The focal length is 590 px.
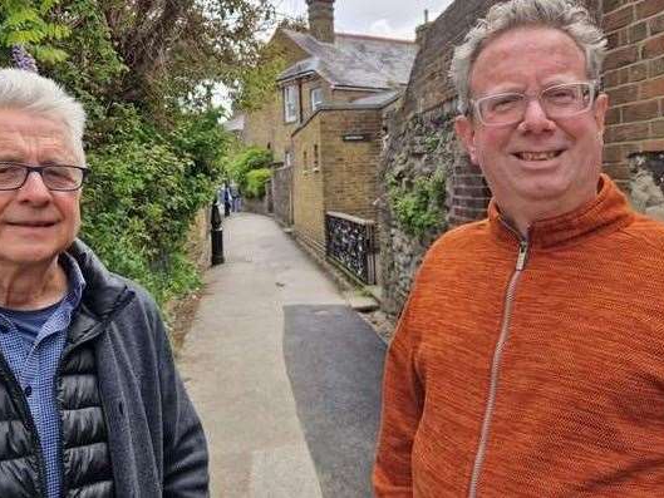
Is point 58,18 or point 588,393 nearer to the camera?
point 588,393

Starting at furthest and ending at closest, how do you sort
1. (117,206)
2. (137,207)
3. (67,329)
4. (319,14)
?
(319,14)
(137,207)
(117,206)
(67,329)

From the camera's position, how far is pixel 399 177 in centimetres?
726

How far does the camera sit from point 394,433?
182cm

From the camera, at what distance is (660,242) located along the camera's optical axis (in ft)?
4.46

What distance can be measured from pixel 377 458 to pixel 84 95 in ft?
16.0

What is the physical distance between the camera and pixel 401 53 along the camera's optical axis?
107 ft

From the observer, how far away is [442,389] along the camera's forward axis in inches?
61.9

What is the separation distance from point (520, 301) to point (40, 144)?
1.31m

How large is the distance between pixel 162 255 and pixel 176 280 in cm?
41

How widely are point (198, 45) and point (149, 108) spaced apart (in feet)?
6.12

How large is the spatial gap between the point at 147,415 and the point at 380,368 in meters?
4.75

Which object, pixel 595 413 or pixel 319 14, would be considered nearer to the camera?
pixel 595 413

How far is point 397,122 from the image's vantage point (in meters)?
7.72

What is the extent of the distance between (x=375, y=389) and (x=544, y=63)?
4.59m

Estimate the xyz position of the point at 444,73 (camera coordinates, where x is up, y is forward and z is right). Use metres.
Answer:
(1.63, 5.51, 1.04)

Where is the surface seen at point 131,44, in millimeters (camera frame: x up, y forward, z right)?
(2702, 7633, -2653)

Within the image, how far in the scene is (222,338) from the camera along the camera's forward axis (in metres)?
7.65

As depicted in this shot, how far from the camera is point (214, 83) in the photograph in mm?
9988

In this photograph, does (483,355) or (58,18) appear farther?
(58,18)

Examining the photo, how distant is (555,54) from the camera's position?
57.1 inches

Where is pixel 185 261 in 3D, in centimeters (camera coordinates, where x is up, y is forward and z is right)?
(-19, 875, -221)

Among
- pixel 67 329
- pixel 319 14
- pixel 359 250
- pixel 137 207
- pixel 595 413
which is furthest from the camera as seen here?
pixel 319 14
